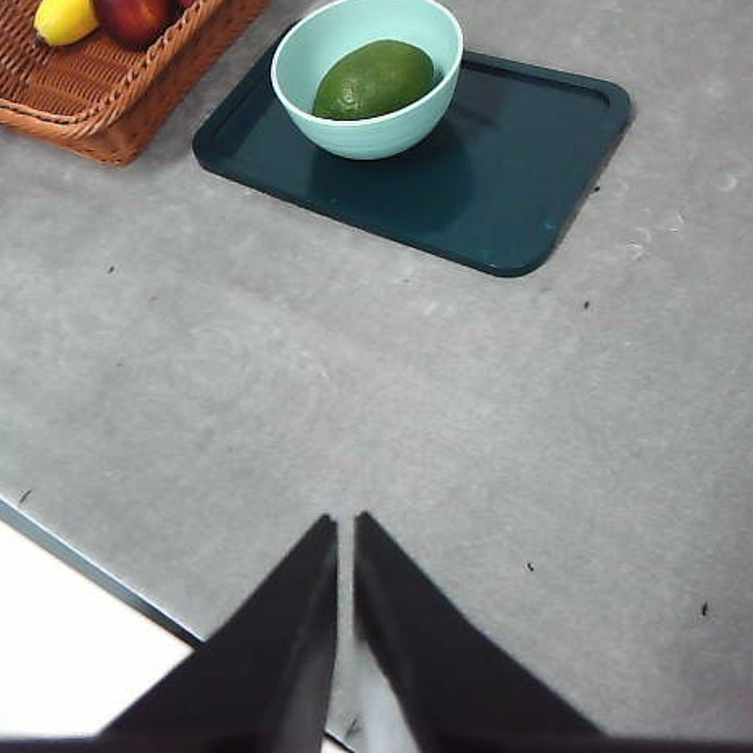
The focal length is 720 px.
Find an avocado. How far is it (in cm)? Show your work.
Location: (373, 78)
Edge pixels: (315, 99), (432, 61)
Size in pixels = √((432 − 315)² + (99 − 61)²) = 123 px
True size ≈ 7.6 cm
Distance from the camera = focal length × true size / size in pixels = 720 × 7.6 / 123 = 44.5 cm
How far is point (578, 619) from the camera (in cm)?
32.3
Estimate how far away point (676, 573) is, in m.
0.33
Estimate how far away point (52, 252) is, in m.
0.49
